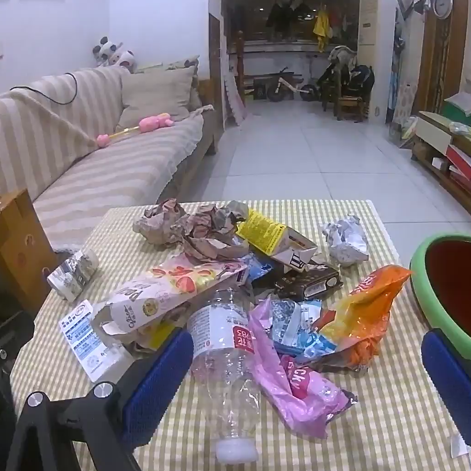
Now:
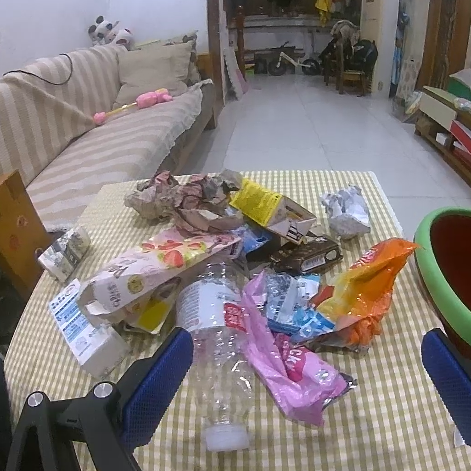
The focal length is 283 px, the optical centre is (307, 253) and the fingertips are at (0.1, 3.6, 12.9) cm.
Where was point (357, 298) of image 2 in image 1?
[357, 321]
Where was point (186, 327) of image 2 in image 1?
[197, 348]
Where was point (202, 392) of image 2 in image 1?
[212, 409]
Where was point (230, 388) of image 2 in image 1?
[239, 405]
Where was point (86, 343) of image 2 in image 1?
[98, 361]
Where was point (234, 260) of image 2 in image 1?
[241, 286]
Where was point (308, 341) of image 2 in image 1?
[312, 361]
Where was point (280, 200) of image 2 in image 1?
[284, 231]
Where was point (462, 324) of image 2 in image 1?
[457, 343]
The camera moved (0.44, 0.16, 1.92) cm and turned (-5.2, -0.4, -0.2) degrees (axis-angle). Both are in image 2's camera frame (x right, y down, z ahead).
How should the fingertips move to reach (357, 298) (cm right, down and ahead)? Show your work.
Match in image 1: (357, 321)
Lens distortion: small
With the camera's turn undone = (357, 321) rotated by (5.2, 0.4, 0.2) degrees = (358, 295)
Parallax in y = 295 - 298 = -3 px, too small to triangulate
Depth by eye ≈ 21.5 cm
Right of the camera = (x - centre x) * depth / focal length = (357 - 307) * 21.5 / 283 = 3.8 cm
Down from the camera = (y - centre y) * depth / focal length = (298 - 253) * 21.5 / 283 = 3.4 cm
Offset = (right, down, depth) - fingertips = (3.8, 3.4, 21.5) - (0.1, 3.6, 12.9) = (3.7, -0.2, 8.6) cm
Would closing now pinch that exact spot? no
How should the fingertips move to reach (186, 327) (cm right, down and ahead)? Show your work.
Match in image 1: (197, 348)
Lens distortion: large, but it has little effect on this depth
With the camera's turn undone = (197, 348) rotated by (5.2, 0.4, 0.2) degrees = (202, 320)
Parallax in x = 202 - 186 = 16 px
Pixels from centre = 202 - 307 = -105 px
Depth = (focal length * move right - pixels from centre * move ahead) / parallax = (283 * 0.44 - (-105) * 1.92) / 16 = (124.52 - (-201.6)) / 16 = 326.12 / 16 = 20.4 cm
Right of the camera ≈ -9.6 cm
Down from the camera ≈ 5.8 cm
Offset = (right, down, depth) - fingertips = (-9.6, 5.8, 20.4) - (0.1, 3.6, 12.9) = (-9.7, 2.2, 7.5) cm
Would closing now pinch that exact spot? no
